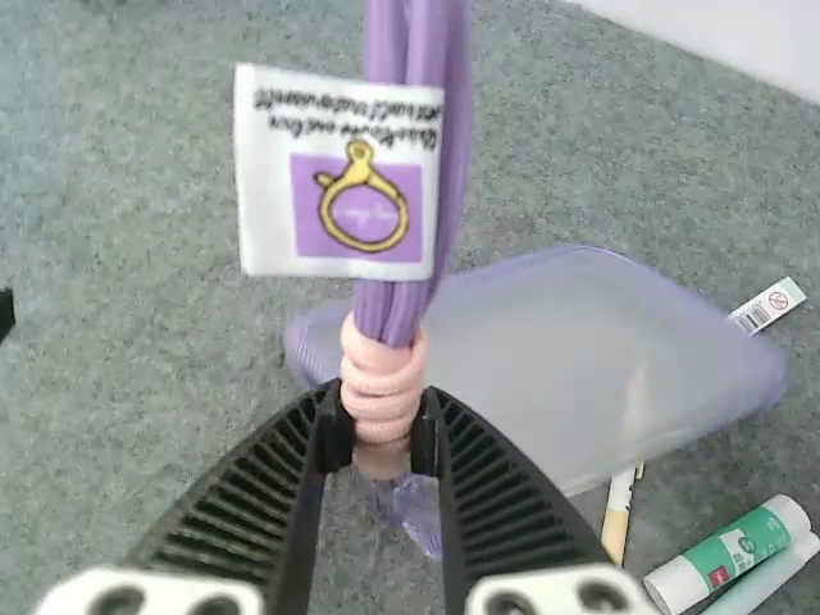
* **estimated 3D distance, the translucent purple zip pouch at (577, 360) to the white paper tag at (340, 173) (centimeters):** 24.3
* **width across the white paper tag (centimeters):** 2.9
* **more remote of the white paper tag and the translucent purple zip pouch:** translucent purple zip pouch
